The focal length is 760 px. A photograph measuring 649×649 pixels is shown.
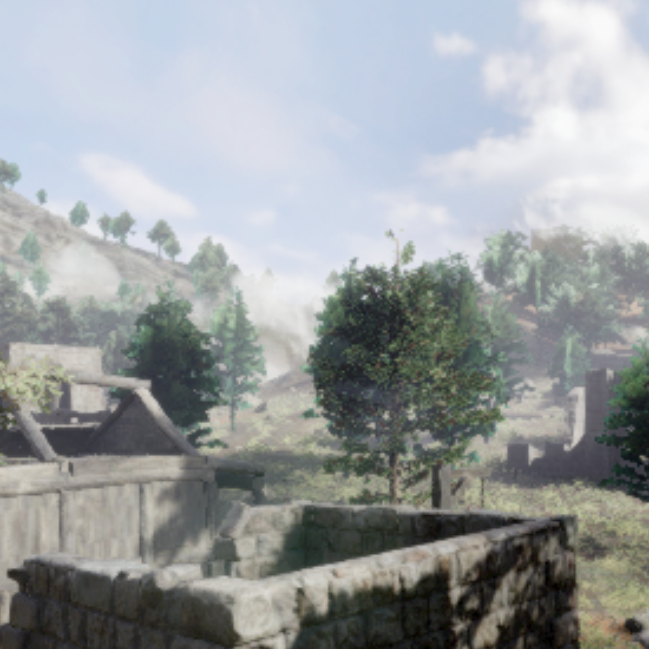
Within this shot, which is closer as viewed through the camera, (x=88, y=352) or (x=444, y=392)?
(x=444, y=392)

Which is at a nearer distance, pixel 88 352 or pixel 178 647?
pixel 178 647

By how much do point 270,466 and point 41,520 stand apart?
23990mm

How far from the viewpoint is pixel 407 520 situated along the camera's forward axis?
1238cm

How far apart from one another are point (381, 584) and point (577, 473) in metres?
34.5

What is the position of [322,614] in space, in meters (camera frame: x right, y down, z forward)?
(0.01, 2.80, 7.20)

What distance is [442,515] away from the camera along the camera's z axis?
11.9 metres

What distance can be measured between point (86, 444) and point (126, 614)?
25101 mm

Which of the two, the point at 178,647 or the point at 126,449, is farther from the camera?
the point at 126,449

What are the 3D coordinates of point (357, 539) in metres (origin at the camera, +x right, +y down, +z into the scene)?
(0.63, 3.81, 13.19)

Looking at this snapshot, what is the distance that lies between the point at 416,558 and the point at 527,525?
256cm

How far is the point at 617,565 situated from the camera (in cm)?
2401

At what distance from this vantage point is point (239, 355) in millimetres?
67147

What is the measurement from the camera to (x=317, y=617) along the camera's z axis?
7157 mm

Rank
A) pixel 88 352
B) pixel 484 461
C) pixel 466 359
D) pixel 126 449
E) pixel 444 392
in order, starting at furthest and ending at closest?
1. pixel 88 352
2. pixel 484 461
3. pixel 466 359
4. pixel 126 449
5. pixel 444 392

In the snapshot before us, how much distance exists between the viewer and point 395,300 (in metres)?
25.6

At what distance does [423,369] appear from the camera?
84.5 ft

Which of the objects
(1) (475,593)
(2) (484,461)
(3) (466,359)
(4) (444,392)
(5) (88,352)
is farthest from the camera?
(5) (88,352)

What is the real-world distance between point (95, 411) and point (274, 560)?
41.4 meters

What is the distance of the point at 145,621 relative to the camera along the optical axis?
7485mm

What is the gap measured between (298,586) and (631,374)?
23.2 m

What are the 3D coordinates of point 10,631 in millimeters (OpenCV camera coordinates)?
(-3627, 3672, 9527)

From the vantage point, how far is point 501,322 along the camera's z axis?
54.4 m
